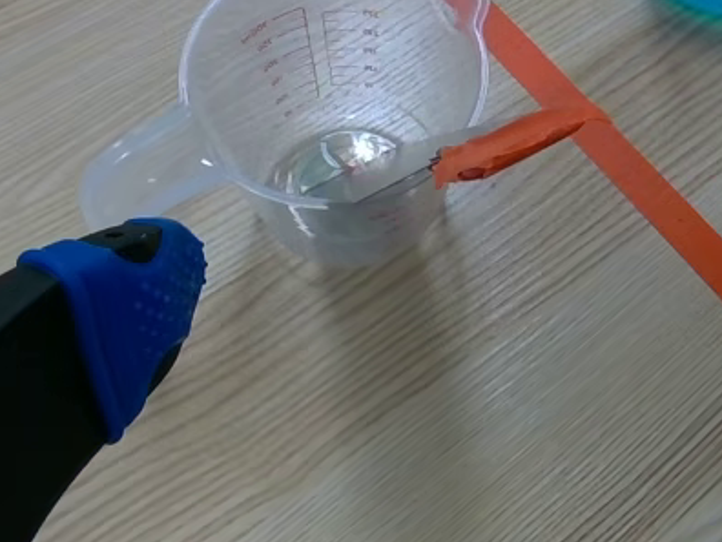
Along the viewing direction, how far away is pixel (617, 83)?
~31.1 cm

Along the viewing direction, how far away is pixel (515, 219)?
~29.1 cm

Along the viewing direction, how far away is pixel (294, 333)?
~27.9 cm

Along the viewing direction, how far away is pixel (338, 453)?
~26.4 cm

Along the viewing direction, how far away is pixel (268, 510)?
~25.9 cm

